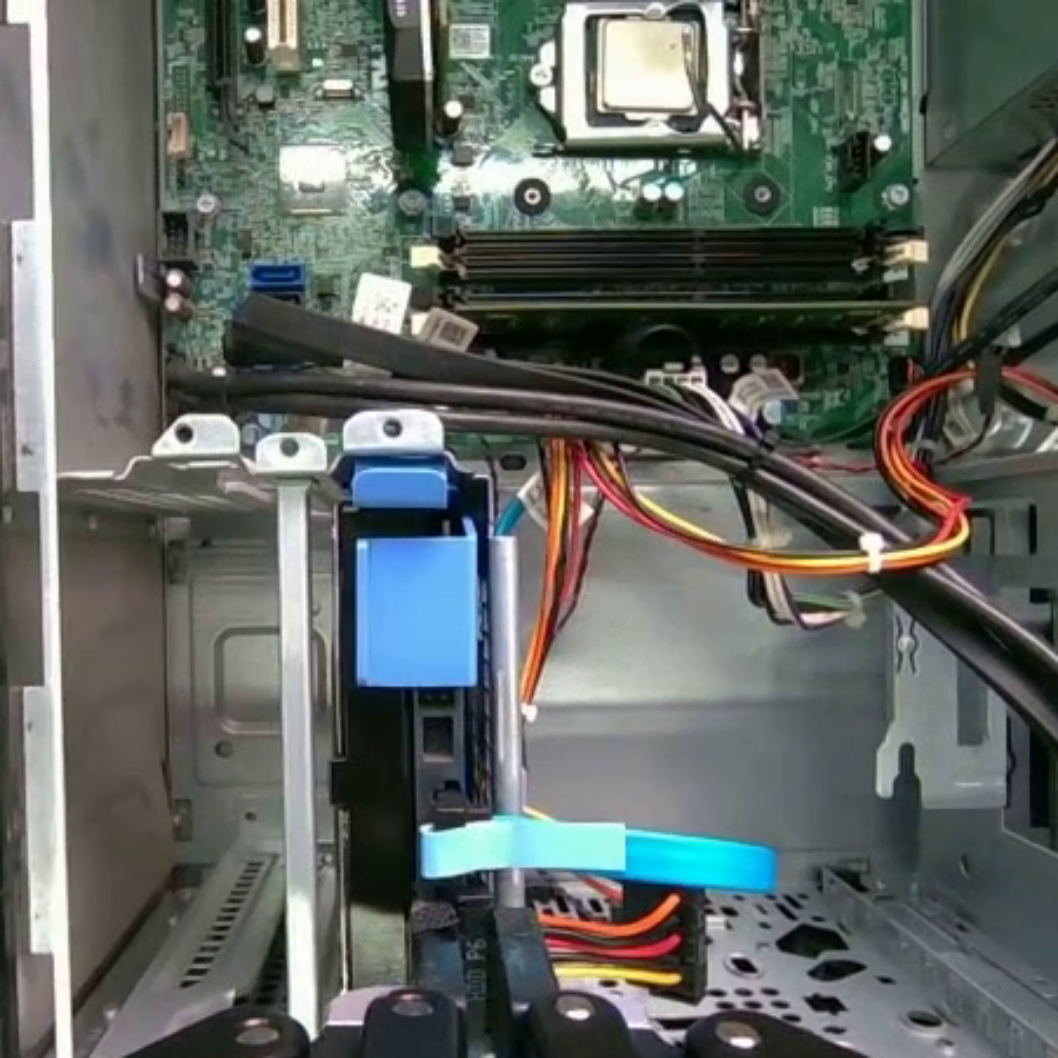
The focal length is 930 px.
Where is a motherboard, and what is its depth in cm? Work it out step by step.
Position in the image: (635, 186)
Endpoints: (163, 219), (913, 219)
Size in pixels = 913 - 163 = 750 px
Actual size ≈ 24.4 cm
Distance = focal length · actual size / size in pixels = 930 · 24.4 / 750 = 30.3 cm
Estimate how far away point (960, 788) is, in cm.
26.3
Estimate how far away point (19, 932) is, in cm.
15.1
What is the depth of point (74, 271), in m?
0.23
